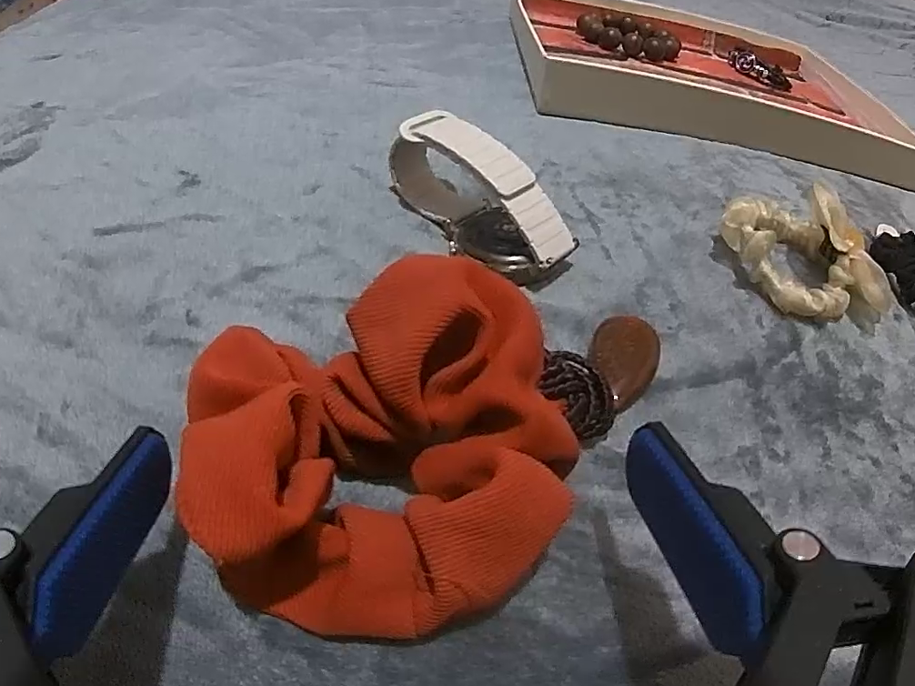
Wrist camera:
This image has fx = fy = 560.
Of the wooden tray and the white-strap watch, the more remote from the camera is the wooden tray.
A grasp on the white-strap watch requires a jaw opening of about 4.3 centimetres.
A string stretched from the white-strap watch at pixel 512,230 to the orange scrunchie at pixel 437,398 would measure 11.4 centimetres.
